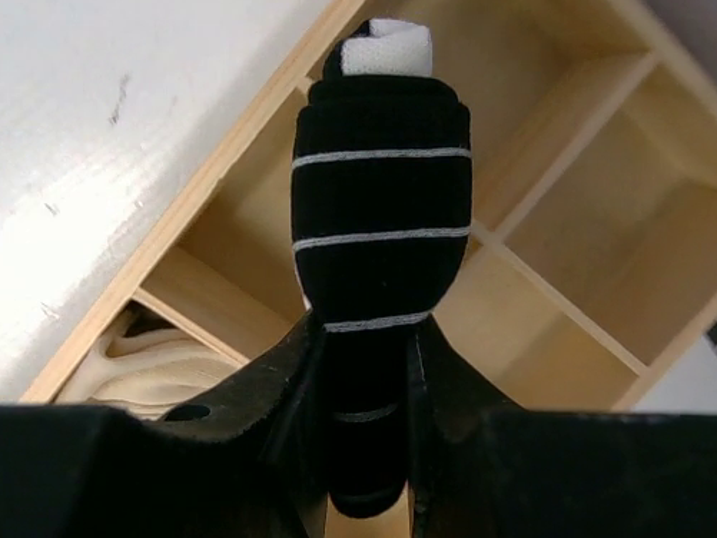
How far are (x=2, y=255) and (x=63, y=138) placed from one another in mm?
50

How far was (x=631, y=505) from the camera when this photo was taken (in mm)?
30

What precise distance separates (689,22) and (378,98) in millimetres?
124

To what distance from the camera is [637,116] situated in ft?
0.682

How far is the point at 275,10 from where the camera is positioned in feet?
0.642

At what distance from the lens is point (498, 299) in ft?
0.759

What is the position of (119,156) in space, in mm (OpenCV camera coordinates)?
(-86, -41, 206)

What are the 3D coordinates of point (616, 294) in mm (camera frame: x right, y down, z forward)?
(105, 10, 224)

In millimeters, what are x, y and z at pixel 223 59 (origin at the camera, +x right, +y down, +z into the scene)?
(-48, -75, 199)

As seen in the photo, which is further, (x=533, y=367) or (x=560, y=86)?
(x=533, y=367)

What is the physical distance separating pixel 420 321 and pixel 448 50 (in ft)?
0.409

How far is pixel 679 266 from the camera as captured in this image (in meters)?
0.203

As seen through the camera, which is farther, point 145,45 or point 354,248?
point 145,45

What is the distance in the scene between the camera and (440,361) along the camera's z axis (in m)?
0.099

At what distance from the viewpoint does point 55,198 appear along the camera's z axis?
0.209 metres

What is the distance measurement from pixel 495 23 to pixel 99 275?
0.176 metres

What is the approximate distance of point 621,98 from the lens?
0.168 m

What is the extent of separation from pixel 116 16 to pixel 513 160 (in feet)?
0.484

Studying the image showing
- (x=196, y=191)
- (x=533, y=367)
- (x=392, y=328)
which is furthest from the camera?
(x=533, y=367)

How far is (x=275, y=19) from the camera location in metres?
0.196

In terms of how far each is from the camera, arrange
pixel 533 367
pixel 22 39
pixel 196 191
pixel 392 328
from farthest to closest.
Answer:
pixel 533 367 → pixel 22 39 → pixel 196 191 → pixel 392 328

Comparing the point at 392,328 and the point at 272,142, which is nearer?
the point at 392,328

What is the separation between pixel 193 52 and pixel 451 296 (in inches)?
5.28
